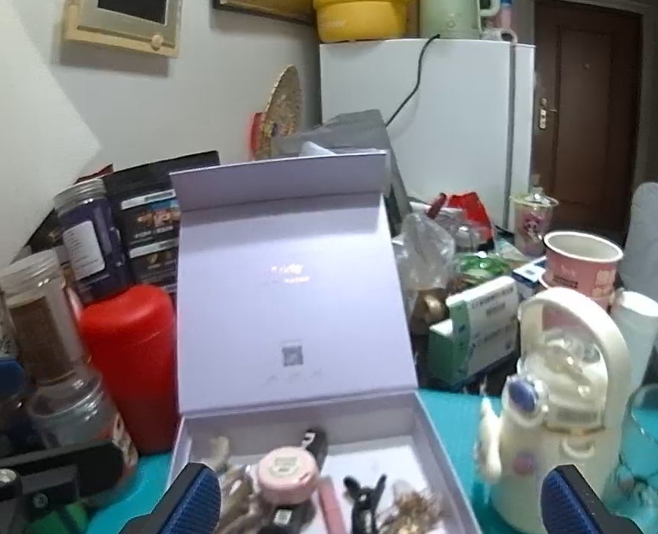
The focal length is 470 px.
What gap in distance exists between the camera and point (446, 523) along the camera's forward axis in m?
0.317

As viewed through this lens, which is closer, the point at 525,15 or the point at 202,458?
the point at 202,458

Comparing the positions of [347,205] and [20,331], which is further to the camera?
[347,205]

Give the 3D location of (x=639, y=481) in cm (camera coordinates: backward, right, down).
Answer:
(-25.8, 22.6, 15.1)

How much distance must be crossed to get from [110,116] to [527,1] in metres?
3.691

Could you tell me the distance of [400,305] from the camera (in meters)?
0.449

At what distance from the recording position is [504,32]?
3.260ft

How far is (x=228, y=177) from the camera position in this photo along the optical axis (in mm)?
473

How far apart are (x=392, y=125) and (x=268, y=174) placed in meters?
0.674

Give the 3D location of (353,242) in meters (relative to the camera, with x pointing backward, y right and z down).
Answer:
(-0.481, 0.025, -0.025)

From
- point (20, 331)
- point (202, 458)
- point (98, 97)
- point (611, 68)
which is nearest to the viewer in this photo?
point (20, 331)

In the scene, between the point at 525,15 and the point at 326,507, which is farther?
the point at 525,15

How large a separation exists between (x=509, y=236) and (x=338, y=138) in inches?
17.35

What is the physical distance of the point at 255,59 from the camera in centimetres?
95.7

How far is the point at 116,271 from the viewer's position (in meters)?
0.440

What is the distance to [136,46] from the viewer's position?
600 millimetres

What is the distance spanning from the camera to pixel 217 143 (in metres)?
0.874

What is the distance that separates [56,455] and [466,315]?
0.435 meters

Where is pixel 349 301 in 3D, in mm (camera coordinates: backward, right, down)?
(-450, 20, 33)

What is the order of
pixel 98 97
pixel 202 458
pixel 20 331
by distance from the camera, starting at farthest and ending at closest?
pixel 98 97, pixel 202 458, pixel 20 331

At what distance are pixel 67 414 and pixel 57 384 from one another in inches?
1.08

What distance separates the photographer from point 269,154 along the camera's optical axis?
2.494 ft

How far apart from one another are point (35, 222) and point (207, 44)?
1.735ft
